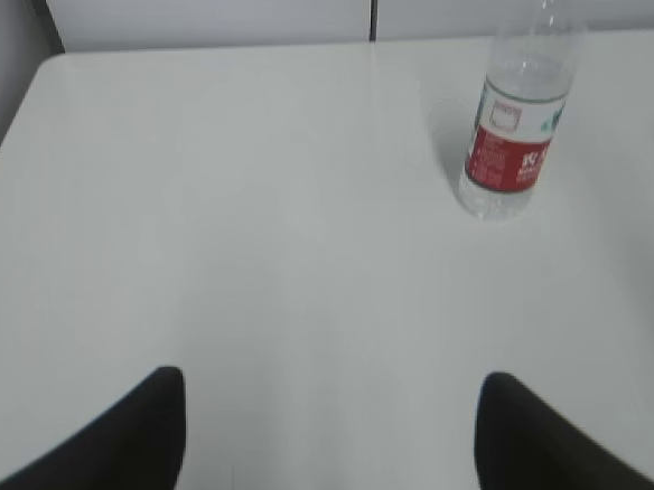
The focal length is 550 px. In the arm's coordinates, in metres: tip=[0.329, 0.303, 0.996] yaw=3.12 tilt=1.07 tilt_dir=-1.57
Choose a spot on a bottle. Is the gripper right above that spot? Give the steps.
Bottle: pixel (515, 133)
Going straight down, the gripper lands: below the picture
Offset right in the picture ≈ 0.130 m
Offset up in the picture ≈ 0.281 m
Picture right, in the arm's axes = (cos(yaw), sin(yaw)) = (cos(3.12), sin(3.12)) = (-1.000, 0.022)
Picture up, in the arm's axes = (-sin(yaw), cos(yaw)) = (-0.022, -1.000)
Move = offset right × picture right + offset up × picture up = 0.130 × (-1.000, 0.022) + 0.281 × (-0.022, -1.000) = (-0.136, -0.278) m
Target = tip + move = (0.329, 0.303) + (-0.136, -0.278) = (0.193, 0.025) m
Distance to move = √((-0.136)² + (-0.278)²) = 0.309 m
Lined up (within 0.02 m)? 0.309 ≥ 0.02, so no
